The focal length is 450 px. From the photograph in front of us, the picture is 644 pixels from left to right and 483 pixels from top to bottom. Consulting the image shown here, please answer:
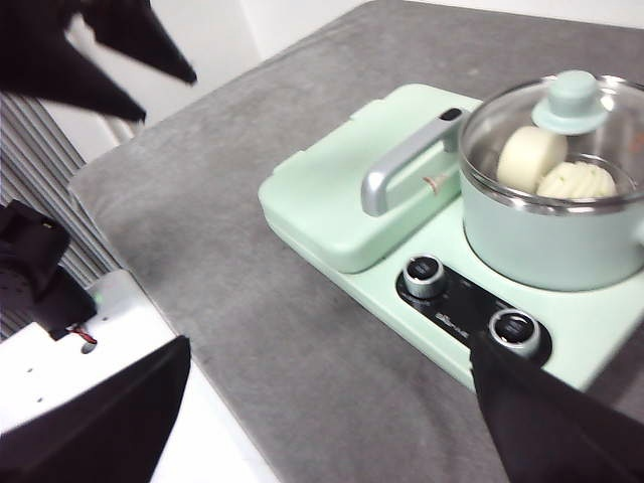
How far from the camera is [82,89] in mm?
185

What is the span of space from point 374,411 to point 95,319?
13.97 inches

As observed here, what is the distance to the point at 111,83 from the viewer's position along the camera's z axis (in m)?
0.191

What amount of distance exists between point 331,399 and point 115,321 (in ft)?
0.937

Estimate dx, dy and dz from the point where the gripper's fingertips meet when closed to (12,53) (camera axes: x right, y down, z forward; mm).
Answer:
(-124, -102, 52)

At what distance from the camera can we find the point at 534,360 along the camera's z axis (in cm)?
31.6

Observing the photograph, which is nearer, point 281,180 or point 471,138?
point 471,138

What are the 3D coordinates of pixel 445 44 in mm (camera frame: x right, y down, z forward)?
(202, -342, 798)

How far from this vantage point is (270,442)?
382mm

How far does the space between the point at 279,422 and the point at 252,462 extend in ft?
0.122

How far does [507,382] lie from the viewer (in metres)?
0.099

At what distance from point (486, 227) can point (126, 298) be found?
1.388ft

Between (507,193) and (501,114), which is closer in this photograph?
(507,193)

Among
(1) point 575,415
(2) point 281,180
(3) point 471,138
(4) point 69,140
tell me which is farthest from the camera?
(4) point 69,140

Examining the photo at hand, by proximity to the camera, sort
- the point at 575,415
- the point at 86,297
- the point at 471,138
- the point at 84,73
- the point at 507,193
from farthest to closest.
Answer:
the point at 86,297, the point at 471,138, the point at 507,193, the point at 84,73, the point at 575,415

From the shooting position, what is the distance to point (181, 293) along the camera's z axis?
0.531 metres

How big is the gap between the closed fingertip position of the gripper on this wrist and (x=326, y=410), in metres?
0.290

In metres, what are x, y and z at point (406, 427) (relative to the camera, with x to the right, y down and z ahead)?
(0.060, 0.149, 0.363)

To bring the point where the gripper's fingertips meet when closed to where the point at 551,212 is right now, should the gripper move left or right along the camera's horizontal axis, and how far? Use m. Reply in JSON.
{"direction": "right", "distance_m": 0.146}

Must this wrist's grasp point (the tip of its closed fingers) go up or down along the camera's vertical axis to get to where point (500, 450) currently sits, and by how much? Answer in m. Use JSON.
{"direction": "down", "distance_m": 0.019}

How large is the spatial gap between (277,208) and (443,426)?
250mm

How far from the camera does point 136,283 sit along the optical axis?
0.567 metres

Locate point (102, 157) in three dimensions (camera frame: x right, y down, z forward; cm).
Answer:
(-41.1, -14.9, 82.4)

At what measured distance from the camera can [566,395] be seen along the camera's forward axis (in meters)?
0.087

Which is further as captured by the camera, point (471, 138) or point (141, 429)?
point (471, 138)

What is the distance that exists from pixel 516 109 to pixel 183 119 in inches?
25.31

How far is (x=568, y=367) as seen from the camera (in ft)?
1.019
